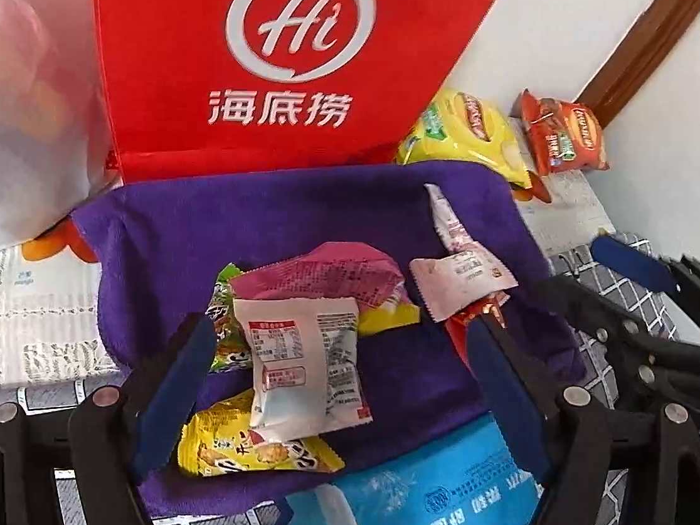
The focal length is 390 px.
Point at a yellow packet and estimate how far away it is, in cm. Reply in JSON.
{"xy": [246, 447], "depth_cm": 15.8}
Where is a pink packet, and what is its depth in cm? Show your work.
Position in the image: (335, 275)
Opposite edges: (260, 267), (404, 280)
Size in the image = sqrt((404 - 260)^2 + (280 - 267)^2) = 145 px
Actual size ≈ 8.1 cm
Distance from the camera = focal length * actual size / size in the image = 390 * 8.1 / 145 = 21.8 cm
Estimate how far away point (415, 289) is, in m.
0.288
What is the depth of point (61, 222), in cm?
23.9
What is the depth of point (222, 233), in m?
0.270
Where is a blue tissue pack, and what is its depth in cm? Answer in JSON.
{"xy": [441, 488], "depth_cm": 16.6}
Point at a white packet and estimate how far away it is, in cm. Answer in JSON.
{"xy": [303, 369], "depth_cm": 17.5}
